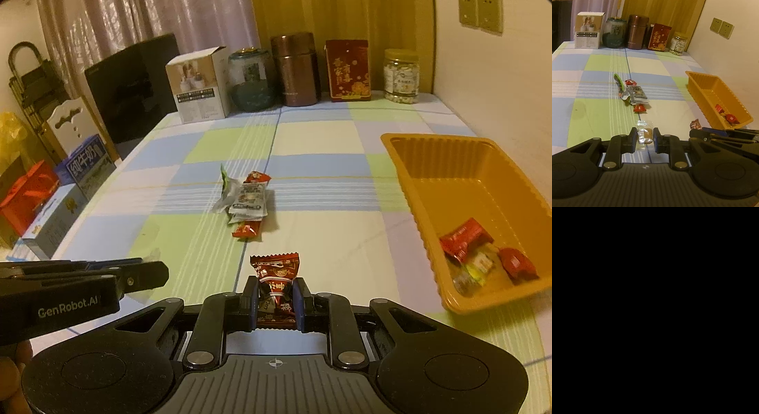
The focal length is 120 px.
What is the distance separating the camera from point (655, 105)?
35.5 cm

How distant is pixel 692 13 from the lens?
617 millimetres

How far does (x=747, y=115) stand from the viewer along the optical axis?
0.368m

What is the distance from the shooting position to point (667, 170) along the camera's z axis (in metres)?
0.058

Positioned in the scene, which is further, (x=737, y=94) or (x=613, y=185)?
(x=737, y=94)

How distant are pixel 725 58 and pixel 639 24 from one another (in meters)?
0.483

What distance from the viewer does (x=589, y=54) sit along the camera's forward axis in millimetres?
468

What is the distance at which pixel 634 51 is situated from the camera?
60.5cm

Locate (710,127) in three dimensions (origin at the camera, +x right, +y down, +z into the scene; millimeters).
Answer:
(174, 76, 352)

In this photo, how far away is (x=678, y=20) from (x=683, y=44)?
0.583ft

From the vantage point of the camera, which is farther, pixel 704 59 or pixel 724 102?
pixel 704 59

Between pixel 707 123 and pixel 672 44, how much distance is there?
21.43 inches

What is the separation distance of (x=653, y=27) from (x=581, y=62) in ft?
1.345

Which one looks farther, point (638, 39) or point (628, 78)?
point (638, 39)

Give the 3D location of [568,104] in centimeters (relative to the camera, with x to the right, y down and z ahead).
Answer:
(-23.0, 0.3, 26.2)

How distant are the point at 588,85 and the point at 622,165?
344 millimetres

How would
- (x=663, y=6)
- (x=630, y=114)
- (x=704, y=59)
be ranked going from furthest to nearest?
1. (x=704, y=59)
2. (x=663, y=6)
3. (x=630, y=114)

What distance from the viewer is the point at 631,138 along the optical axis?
0.348 feet

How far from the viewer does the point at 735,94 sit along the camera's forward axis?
0.496m

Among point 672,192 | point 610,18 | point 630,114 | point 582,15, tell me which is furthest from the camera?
point 610,18

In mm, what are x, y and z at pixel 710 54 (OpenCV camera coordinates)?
(336, -289, 632)

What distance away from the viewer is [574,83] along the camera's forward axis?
32.0 centimetres

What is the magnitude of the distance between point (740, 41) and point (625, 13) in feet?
2.052
